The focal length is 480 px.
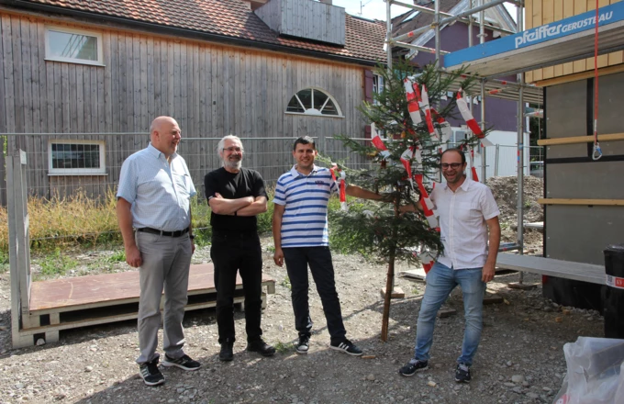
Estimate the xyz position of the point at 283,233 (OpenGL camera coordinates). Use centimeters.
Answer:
(-26, -28, -425)

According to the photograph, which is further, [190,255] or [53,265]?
[53,265]

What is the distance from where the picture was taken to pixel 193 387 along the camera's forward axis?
373cm

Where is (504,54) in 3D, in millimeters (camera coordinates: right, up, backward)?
(1926, 1475, -4812)

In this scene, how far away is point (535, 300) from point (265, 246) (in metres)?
4.70

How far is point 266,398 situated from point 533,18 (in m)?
5.46

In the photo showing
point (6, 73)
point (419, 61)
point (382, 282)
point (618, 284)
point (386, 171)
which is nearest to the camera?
point (618, 284)

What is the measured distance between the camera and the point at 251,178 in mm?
4293

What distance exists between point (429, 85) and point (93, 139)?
954 cm

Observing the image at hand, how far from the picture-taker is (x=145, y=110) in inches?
488

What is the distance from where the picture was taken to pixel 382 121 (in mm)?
4355

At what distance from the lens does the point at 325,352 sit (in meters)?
4.40

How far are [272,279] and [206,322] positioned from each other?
0.86 m

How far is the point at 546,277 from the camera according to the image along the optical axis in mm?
6012

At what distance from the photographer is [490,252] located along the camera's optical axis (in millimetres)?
3598

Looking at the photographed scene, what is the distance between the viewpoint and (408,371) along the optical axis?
382 cm

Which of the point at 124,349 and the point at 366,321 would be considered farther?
the point at 366,321

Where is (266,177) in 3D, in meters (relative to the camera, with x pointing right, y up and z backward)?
(-1.14, 0.61, -12.11)

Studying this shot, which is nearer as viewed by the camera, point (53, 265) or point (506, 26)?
point (53, 265)

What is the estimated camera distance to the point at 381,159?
4.37 meters

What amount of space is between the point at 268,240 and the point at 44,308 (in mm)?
5282

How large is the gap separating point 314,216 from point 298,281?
1.98 ft

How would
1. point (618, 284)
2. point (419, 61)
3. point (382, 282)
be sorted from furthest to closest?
point (419, 61)
point (382, 282)
point (618, 284)
